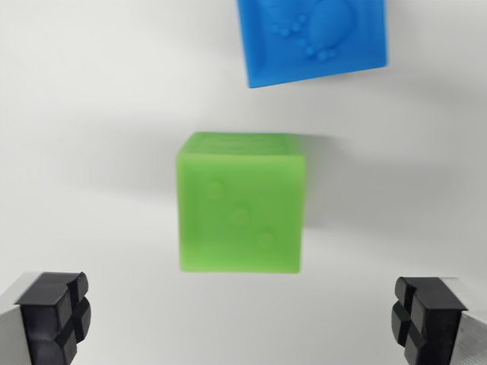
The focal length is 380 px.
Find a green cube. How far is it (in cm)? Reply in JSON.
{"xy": [240, 182], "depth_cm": 15.8}
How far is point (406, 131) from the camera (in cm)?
20.2
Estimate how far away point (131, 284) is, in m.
0.23
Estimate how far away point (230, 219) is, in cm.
16.2
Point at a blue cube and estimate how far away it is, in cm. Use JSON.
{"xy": [297, 39], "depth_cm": 14.6}
